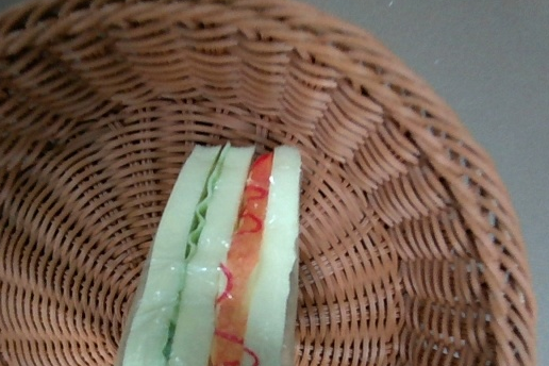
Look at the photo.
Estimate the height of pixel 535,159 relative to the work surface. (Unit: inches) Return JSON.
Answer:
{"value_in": 0.0}
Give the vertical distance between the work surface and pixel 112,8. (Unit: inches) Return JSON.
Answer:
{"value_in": 2.3}
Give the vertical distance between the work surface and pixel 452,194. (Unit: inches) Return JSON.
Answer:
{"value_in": 2.1}
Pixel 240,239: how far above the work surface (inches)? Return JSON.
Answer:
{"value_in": 2.7}
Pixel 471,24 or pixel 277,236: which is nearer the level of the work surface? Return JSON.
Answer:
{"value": "pixel 471,24"}
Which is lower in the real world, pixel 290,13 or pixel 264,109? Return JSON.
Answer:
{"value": "pixel 264,109"}
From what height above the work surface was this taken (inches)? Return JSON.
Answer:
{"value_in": 8.2}
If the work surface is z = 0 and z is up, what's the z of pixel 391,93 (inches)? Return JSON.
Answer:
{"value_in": 2.3}
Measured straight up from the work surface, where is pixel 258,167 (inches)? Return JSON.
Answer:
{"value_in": 1.7}
